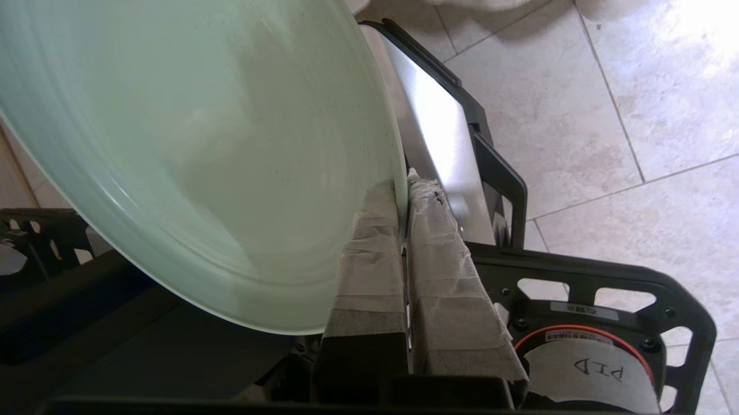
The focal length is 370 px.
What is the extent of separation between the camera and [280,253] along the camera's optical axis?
21.4 centimetres

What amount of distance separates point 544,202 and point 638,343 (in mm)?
479

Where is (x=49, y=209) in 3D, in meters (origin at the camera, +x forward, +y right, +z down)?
(0.503, -0.445, 0.001)

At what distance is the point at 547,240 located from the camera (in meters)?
0.713

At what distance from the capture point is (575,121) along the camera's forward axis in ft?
2.020

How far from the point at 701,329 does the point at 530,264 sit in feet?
0.363

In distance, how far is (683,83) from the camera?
1.775 ft

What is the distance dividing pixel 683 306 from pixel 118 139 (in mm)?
356

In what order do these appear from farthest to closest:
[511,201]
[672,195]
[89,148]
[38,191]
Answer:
[38,191], [672,195], [511,201], [89,148]

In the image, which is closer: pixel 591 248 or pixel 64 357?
pixel 64 357

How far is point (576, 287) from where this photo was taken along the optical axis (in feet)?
0.857

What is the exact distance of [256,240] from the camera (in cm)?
21.8

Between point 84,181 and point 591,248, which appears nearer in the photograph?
point 84,181

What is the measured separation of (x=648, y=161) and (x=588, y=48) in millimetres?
209

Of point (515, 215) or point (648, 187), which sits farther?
point (648, 187)

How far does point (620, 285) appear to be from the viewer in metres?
0.251

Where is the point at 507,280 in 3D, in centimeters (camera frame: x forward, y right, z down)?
(28.1, 10.2, 5.5)

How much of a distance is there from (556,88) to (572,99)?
31mm

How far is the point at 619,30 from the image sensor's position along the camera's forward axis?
1.784 feet

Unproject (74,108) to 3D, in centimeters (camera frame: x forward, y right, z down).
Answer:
(18.4, -15.0, -5.1)

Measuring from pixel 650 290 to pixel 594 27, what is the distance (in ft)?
1.559

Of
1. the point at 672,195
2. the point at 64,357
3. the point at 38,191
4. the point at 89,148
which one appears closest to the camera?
the point at 89,148

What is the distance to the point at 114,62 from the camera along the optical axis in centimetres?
17.7
